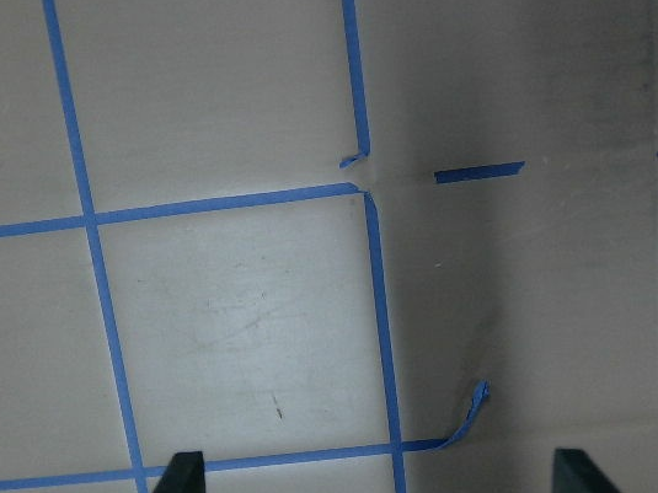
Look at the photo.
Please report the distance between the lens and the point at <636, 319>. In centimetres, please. The camera is 49.1 cm from the point at <636, 319>.
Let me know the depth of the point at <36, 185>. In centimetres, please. 49.3 cm or so.
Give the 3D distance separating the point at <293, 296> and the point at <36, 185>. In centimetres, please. Roughly 24.0 cm.
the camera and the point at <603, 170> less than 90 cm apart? yes
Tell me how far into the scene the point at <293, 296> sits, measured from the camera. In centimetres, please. The point at <293, 296> sits about 50.0 cm away.
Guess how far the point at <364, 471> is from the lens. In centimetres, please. I'd say 52.5 cm.
